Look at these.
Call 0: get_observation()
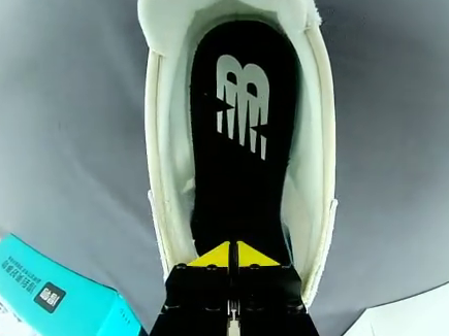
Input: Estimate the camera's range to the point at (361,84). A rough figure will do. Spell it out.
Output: thirteen centimetres
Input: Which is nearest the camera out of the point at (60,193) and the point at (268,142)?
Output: the point at (268,142)
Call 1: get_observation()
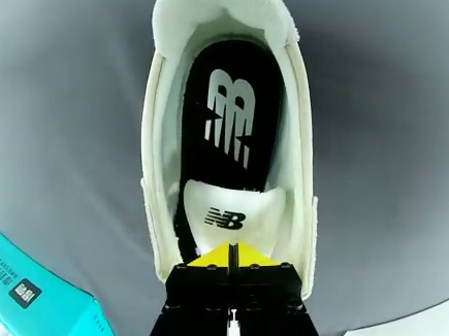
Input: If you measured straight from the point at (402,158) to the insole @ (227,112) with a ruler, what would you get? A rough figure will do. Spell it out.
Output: seventeen centimetres
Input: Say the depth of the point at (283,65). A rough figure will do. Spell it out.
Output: eight centimetres
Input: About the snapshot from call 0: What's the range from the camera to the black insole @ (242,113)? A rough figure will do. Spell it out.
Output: twelve centimetres
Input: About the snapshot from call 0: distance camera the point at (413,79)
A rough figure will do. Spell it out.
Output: twelve centimetres
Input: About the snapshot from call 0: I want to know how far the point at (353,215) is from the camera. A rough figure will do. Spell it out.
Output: eighteen centimetres
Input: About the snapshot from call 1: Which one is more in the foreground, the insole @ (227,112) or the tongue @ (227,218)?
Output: the tongue
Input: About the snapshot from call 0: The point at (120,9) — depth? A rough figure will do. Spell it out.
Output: thirteen centimetres
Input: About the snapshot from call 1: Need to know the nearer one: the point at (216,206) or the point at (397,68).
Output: the point at (216,206)
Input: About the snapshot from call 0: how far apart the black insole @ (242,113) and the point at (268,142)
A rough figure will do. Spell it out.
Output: two centimetres
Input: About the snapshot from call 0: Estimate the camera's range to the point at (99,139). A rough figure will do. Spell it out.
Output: eighteen centimetres
